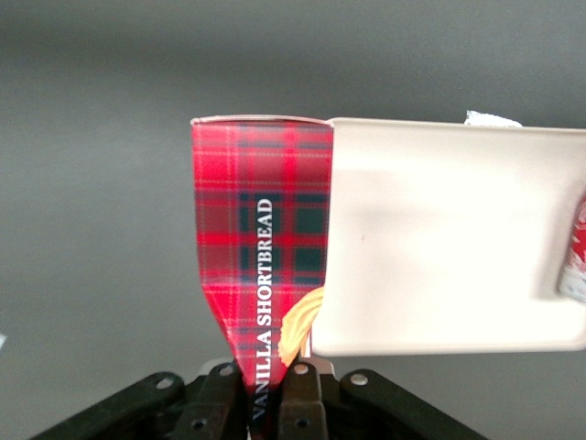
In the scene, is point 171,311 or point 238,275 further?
point 171,311

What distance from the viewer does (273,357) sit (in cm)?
11.0

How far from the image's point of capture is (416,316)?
426 millimetres

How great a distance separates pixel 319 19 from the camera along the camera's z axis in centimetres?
36.2

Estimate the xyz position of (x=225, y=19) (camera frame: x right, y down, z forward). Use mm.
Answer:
(-70, -206, 354)

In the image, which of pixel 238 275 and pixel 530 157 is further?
pixel 530 157

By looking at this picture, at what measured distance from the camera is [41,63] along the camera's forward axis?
34.6 centimetres

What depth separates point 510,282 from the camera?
43.1cm

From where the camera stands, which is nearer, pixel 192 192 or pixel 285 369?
pixel 285 369

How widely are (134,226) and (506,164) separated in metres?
0.422

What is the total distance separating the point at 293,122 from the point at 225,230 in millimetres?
36

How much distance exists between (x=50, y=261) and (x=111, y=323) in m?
0.091

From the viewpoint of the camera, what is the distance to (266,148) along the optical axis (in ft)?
0.320

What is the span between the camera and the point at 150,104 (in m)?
0.360

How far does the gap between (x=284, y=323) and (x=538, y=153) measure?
0.426 m

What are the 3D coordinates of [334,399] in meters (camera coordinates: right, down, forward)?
(0.012, 0.053, 0.108)

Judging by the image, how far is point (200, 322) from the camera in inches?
15.86

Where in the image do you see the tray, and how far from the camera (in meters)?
(439,238), 0.412 meters
